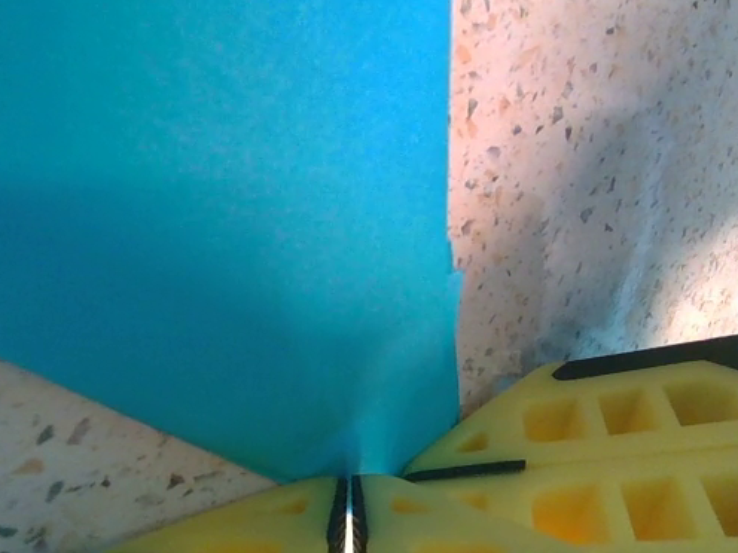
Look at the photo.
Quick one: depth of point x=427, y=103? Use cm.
roughly 7.9cm

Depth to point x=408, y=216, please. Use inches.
roughly 3.2in

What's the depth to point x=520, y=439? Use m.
roughly 0.099m

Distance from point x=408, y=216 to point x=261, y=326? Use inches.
roughly 1.1in

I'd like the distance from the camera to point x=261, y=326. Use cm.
roughly 7.0cm

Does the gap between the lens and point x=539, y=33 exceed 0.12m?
no

